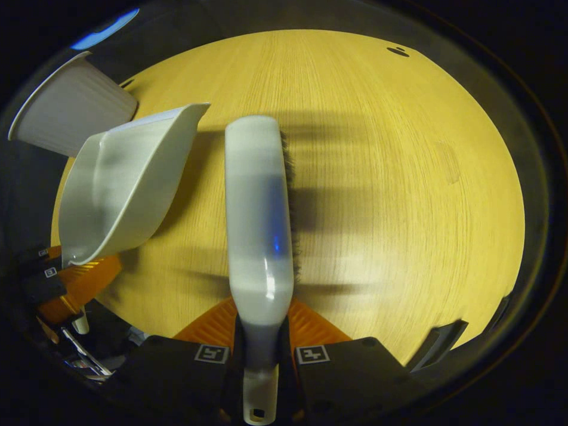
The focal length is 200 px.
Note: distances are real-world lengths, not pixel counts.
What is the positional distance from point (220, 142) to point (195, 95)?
13.2cm

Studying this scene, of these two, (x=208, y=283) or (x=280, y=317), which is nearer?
(x=280, y=317)

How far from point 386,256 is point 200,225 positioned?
167 millimetres

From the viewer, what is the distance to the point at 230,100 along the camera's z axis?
0.192 meters

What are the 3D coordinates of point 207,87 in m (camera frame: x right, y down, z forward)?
(-0.106, -0.216, 0.208)

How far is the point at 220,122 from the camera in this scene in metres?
0.186

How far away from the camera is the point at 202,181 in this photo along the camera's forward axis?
17.1 cm

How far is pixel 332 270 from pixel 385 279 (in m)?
0.049

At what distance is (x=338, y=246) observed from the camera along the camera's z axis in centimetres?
14.3

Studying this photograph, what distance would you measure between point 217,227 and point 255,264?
0.074 metres

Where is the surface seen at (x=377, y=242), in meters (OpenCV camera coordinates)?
(0.077, 0.026, 0.140)

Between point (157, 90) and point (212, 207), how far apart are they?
33.1 cm

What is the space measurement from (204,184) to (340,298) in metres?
0.169

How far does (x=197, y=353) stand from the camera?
2.19 inches

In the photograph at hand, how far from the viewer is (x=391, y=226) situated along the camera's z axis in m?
0.141

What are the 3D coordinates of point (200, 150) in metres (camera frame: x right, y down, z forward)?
(-0.087, -0.078, 0.180)

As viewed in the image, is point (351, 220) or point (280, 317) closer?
point (280, 317)

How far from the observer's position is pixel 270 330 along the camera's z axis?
0.096 metres

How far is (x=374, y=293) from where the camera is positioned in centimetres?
13.0

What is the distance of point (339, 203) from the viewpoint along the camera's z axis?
15.1cm

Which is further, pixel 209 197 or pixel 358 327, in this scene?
pixel 209 197
